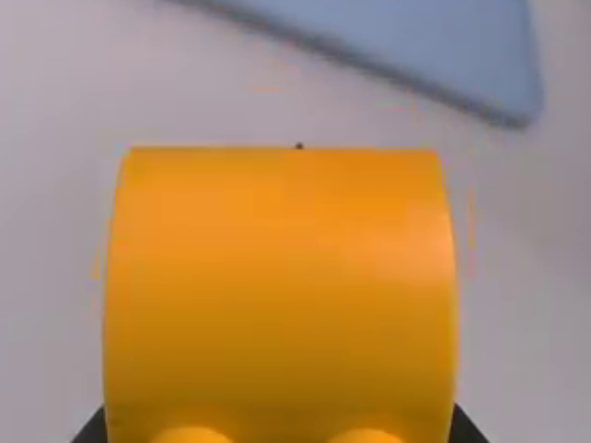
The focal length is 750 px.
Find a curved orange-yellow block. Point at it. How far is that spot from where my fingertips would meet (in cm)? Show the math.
Where the fingertips would meet: at (273, 436), depth ≈ 9.5 cm
Curved orange-yellow block: at (283, 271), depth ≈ 7.0 cm
Ahead = object depth - fingertip depth = 7.0 - 9.5 = -2.5 cm
Right of the fingertips ≈ 0.1 cm
Down from the fingertips ≈ -2.4 cm
Straight-line distance = sqrt(ahead^2 + right^2 + down^2) = sqrt((-2.5)^2 + 0.1^2 + (-2.4)^2) = 3.5 cm
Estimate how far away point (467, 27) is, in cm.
56.9
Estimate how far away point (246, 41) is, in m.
0.47
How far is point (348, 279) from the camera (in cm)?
7.0
